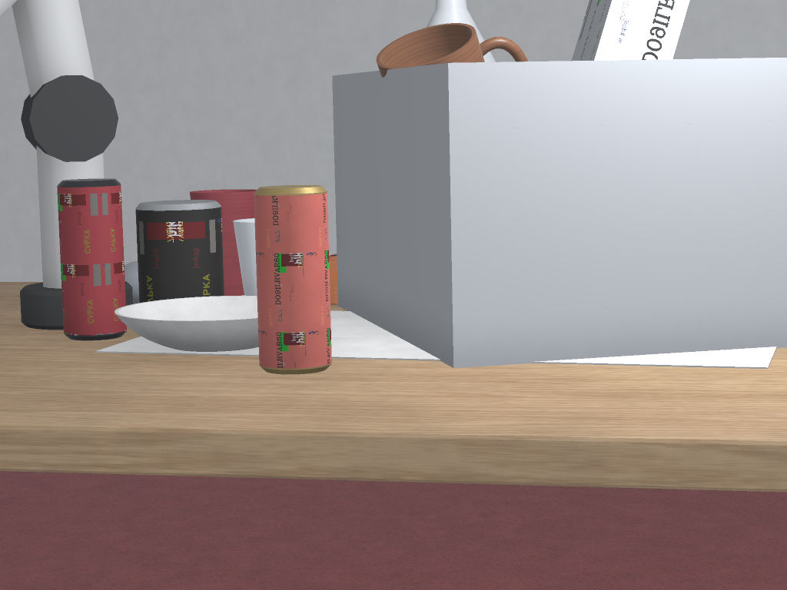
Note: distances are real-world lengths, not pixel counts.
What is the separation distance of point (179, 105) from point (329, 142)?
67.1cm

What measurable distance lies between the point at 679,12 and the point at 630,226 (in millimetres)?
179

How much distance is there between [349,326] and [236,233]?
18.1 centimetres

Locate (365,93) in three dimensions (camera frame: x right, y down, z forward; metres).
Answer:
(-0.024, -0.175, 1.415)

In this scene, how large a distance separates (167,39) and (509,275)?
16.571 feet

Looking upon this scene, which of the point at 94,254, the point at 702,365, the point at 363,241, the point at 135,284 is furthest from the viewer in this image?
the point at 135,284

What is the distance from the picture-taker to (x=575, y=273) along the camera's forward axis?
1.20 metres

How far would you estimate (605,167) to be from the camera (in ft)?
3.93

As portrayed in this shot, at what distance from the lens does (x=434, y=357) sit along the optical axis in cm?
123.0

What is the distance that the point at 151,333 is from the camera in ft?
4.15

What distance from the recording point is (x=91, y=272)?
53.53 inches

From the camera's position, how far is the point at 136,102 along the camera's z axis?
6.17m

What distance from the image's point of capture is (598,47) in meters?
1.25

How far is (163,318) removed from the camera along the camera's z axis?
4.476 feet

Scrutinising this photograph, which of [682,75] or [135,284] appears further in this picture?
[135,284]

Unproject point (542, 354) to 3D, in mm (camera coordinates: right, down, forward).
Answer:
(110, 44, 1201)

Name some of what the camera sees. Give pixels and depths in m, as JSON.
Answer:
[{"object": "can", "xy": [91, 258], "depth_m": 1.359}]
